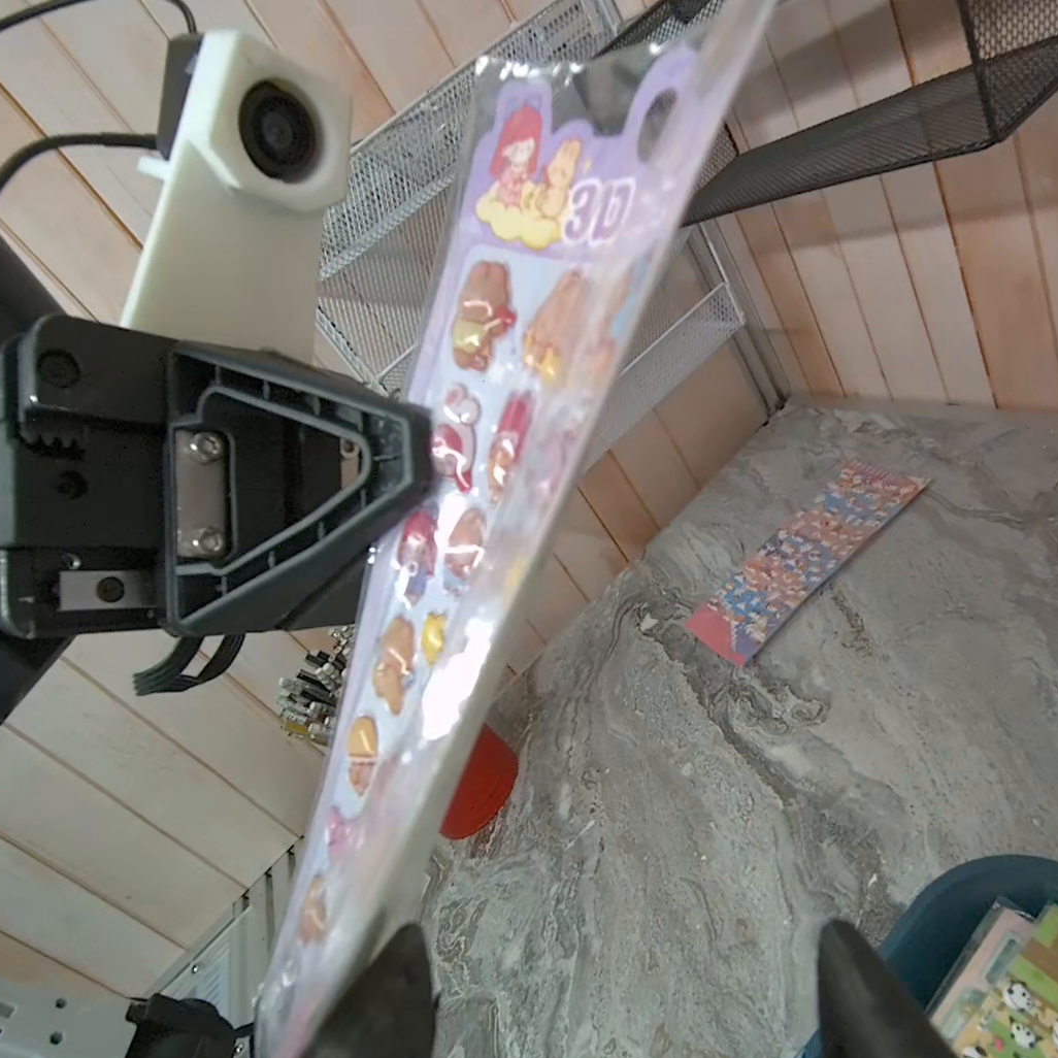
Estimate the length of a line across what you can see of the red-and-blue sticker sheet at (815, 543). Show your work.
Actual size ≈ 22.1 cm
Edge pixels: (709, 647), (890, 471)
Size in the image = √((890 − 709)² + (647 − 471)²) = 252 px
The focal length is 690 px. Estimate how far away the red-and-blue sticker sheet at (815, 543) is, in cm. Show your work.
Distance from the camera = focal length × actual size ÷ size in the image = 690 × 22.1 ÷ 252 = 60.5 cm
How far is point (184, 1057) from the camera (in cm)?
39.8
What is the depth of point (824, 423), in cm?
74.5
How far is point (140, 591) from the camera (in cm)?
16.9
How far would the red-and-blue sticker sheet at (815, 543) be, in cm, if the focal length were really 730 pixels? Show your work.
Distance from the camera = focal length × actual size ÷ size in the image = 730 × 22.1 ÷ 252 = 64.0 cm
